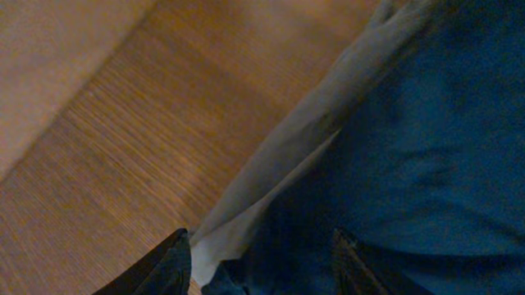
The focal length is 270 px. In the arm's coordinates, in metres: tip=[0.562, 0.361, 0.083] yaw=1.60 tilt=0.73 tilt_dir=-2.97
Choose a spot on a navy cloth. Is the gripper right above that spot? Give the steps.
Navy cloth: pixel (414, 183)
Spot straight below the gripper: (276, 232)
Error right in the image ≈ 0.087 m
Error up in the image ≈ 0.029 m
Image right, in the arm's axes = (cos(yaw), sin(yaw)) = (cos(1.60), sin(1.60)) = (-0.029, 1.000)
Image up, in the arm's axes = (-sin(yaw), cos(yaw)) = (-1.000, -0.029)
Move = error right * image right + error up * image up = 0.087 * (-0.029, 1.000) + 0.029 * (-1.000, -0.029) = (-0.032, 0.086) m
Target = tip + move = (0.562, 0.361) + (-0.032, 0.086) = (0.530, 0.447) m
Distance to move = sqrt((-0.032)^2 + 0.086^2) = 0.092 m
Lined up (within 0.02 m)? 0.092 >= 0.02, so no
